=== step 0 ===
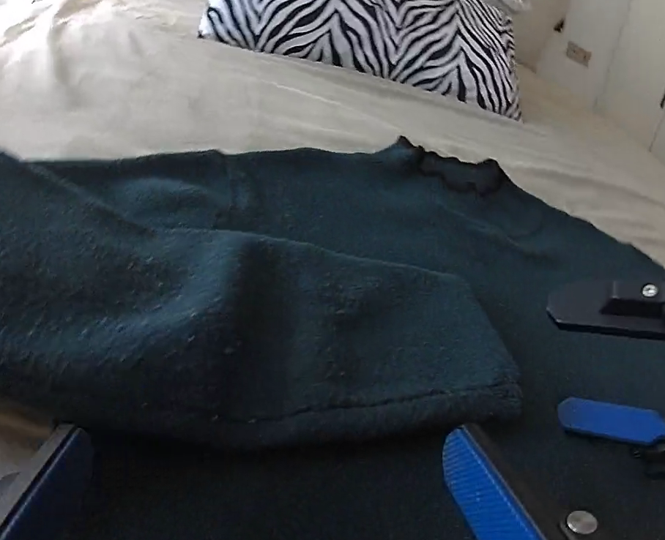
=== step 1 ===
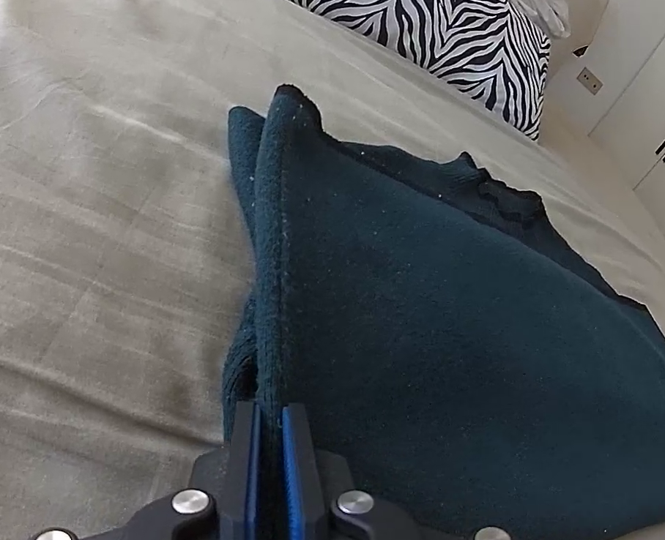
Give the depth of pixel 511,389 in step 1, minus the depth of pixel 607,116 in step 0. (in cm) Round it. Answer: -174
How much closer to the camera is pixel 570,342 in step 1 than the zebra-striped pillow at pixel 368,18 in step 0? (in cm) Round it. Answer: 42
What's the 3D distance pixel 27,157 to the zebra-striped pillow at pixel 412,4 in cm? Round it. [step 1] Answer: 68
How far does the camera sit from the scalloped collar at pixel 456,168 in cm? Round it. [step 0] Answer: 36
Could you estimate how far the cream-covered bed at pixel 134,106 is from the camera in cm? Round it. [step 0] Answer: 34
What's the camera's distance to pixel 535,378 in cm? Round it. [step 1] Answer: 21
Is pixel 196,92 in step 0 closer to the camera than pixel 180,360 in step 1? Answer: no
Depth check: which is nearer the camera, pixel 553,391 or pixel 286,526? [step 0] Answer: pixel 286,526
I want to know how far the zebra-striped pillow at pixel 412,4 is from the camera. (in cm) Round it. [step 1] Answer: 64
